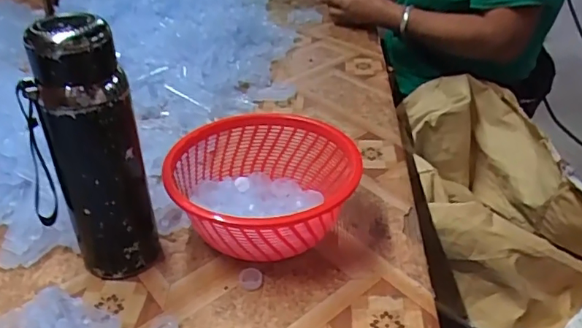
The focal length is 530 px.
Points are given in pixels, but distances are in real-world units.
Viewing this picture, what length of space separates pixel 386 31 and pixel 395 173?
533 mm

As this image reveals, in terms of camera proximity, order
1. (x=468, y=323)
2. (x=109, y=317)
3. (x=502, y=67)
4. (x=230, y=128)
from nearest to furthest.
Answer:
(x=109, y=317) < (x=230, y=128) < (x=468, y=323) < (x=502, y=67)

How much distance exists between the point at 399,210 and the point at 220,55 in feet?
1.229

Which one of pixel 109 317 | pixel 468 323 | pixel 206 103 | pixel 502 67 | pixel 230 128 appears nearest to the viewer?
pixel 109 317

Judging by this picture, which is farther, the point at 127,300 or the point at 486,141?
the point at 486,141

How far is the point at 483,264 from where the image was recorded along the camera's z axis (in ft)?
2.400

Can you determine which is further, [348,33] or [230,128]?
[348,33]

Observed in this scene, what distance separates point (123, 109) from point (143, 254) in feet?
0.485

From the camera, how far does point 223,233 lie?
453mm

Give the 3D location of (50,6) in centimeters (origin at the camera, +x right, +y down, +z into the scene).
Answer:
(-42.9, -28.0, 93.2)

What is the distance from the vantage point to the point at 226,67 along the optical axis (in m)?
0.776

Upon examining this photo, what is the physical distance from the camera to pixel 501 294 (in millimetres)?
735

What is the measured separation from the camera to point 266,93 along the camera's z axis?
77.7 cm

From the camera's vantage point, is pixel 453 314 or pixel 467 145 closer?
pixel 453 314

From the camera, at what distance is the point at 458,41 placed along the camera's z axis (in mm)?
937

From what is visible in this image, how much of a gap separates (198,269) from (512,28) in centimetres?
70.3

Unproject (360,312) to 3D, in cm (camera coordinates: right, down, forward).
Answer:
(5.9, 12.6, 45.0)

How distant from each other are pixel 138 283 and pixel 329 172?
0.222 m

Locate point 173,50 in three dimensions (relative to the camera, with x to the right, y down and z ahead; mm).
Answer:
(-172, -167, 773)

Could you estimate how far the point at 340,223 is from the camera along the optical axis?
1.783 feet

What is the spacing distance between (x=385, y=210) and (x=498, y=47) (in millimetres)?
523

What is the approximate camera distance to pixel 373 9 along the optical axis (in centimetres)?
100.1

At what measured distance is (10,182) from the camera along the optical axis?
0.539 m
